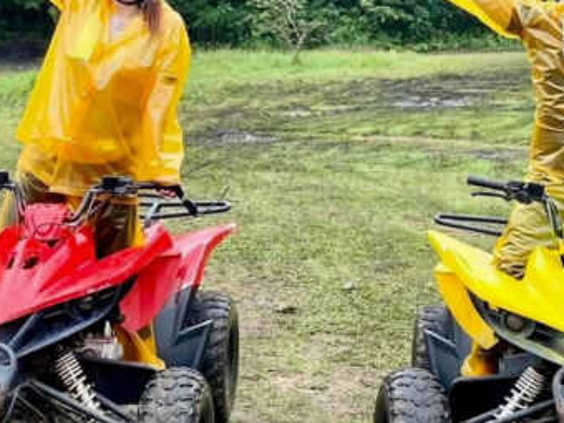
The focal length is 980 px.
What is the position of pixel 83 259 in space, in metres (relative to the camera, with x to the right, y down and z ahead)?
(-0.67, 0.16, 3.37)

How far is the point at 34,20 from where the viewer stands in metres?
38.2

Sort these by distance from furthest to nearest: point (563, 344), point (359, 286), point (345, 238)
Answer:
point (345, 238) → point (359, 286) → point (563, 344)

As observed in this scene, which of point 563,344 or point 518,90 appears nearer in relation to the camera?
point 563,344

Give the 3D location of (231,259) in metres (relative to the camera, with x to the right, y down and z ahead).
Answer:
(-0.36, 0.35, 7.17)

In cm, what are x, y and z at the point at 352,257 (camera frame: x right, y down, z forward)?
(51, 34, 714)

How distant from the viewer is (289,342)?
5.46 metres

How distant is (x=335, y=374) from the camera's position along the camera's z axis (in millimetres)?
4938

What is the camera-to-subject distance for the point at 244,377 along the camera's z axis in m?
4.96

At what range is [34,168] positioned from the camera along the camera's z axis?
12.9 ft

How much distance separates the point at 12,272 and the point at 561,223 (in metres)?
1.87

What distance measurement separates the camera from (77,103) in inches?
145

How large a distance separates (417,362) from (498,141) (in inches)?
348

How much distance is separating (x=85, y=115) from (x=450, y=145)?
9.40 meters

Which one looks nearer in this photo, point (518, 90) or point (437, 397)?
point (437, 397)

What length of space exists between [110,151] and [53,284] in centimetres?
72

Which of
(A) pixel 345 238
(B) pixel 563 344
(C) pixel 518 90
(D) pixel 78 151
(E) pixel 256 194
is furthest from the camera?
(C) pixel 518 90

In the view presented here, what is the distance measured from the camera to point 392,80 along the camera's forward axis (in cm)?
2119

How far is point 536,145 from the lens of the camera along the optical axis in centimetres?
383

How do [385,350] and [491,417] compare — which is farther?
[385,350]

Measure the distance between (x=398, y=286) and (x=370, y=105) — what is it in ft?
35.2

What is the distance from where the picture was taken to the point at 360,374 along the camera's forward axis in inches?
194

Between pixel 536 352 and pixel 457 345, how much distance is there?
3.19ft
